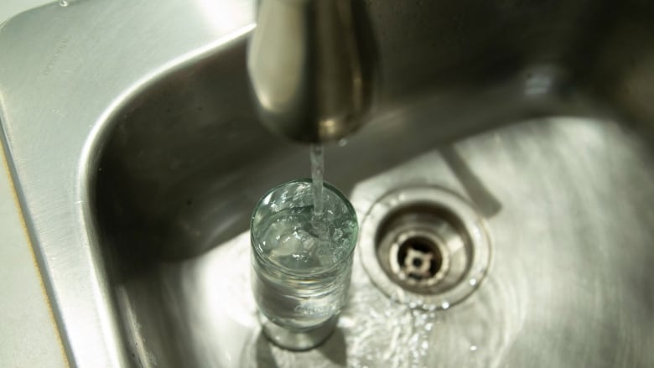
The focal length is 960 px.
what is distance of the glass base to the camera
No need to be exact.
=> approx. 30 in
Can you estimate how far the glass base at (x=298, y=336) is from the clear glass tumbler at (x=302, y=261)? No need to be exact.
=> approx. 3 in
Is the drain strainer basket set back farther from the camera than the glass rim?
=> yes
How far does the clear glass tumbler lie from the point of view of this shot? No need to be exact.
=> approx. 28 in
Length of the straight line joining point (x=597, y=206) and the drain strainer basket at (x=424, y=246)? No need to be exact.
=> approx. 6 in
